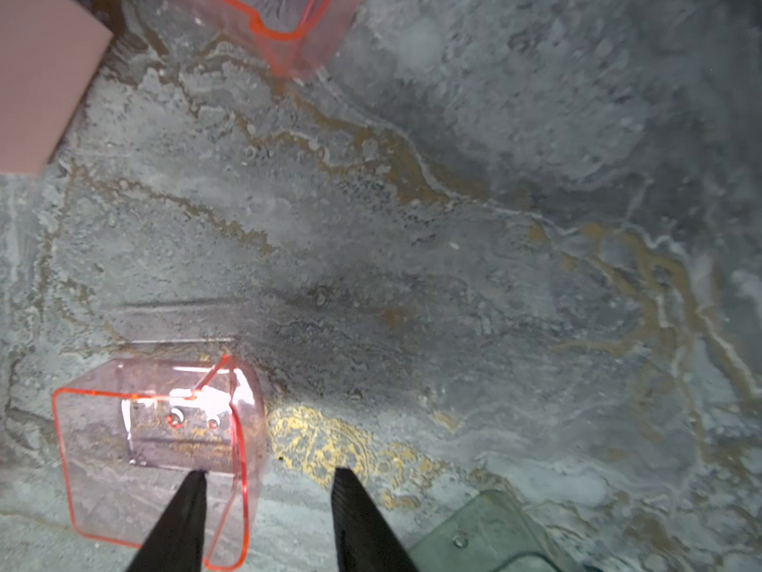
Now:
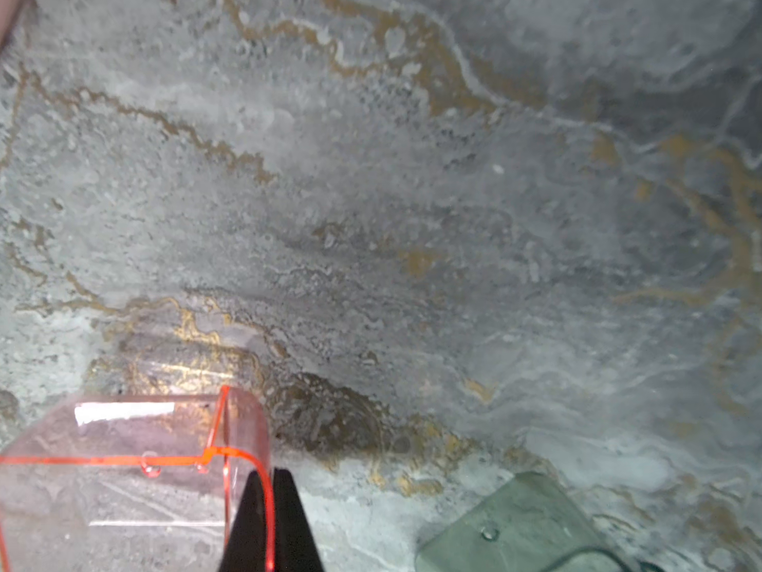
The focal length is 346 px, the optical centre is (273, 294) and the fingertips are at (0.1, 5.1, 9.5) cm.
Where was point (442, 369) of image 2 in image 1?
[415, 403]
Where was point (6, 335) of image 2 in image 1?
[52, 373]
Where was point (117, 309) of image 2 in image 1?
[146, 352]
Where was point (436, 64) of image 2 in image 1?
[402, 166]
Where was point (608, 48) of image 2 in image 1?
[534, 157]
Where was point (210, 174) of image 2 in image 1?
[224, 246]
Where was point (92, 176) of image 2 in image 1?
[128, 246]
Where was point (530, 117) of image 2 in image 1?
[477, 207]
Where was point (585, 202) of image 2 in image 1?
[524, 272]
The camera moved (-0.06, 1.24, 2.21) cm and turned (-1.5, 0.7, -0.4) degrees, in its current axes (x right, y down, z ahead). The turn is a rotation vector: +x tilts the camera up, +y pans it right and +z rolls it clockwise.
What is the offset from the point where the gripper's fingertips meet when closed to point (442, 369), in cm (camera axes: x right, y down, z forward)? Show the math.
In image 1: (415, 403)
Lens distortion: small
Corrected for the turn = (415, 403) rotated by (1.5, -0.7, 0.4) degrees = (408, 394)
Disparity in x = 408 − 442 = -34 px
Pixels from centre = 408 − 273 = 135 px
Depth = (focal length × move right − pixels from centre × move ahead) / disparity = (346 × (-0.06) − 135 × 2.21) / (-34) = (-20.76 − 298.35) / (-34) = -319.11 / (-34) = 9.4 cm
Right of the camera = (x − centre x) × depth / focal length = (442 − 273) × 9.4 / 346 = 4.6 cm
Down from the camera = (y − centre y) × depth / focal length = (369 − 294) × 9.4 / 346 = 2.0 cm
Offset = (right, down, depth) − fingertips = (4.6, 2.0, 9.4) − (0.1, 5.1, 9.5) = (4.5, -3.1, -0.1) cm
Would closing now pinch that exact spot? no
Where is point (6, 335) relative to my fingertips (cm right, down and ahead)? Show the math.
In image 1: (52, 373)
Lens distortion: small
Corrected for the turn = (52, 373) rotated by (1.5, -0.7, 0.4) degrees = (47, 363)
Disparity in x = 47 − 6 = 41 px
Pixels from centre = 47 − 273 = -226 px
Depth = (focal length × move right − pixels from centre × move ahead) / disparity = (346 × (-0.06) − (-226) × 2.21) / 41 = (-20.76 − (-499.46)) / 41 = 478.7 / 41 = 11.7 cm
Right of the camera = (x − centre x) × depth / focal length = (6 − 273) × 11.7 / 346 = -9.0 cm
Down from the camera = (y − centre y) × depth / focal length = (335 − 294) × 11.7 / 346 = 1.4 cm
Offset = (right, down, depth) − fingertips = (-9.0, 1.4, 11.7) − (0.1, 5.1, 9.5) = (-9.1, -3.7, 2.2) cm
Would closing now pinch that exact spot? no
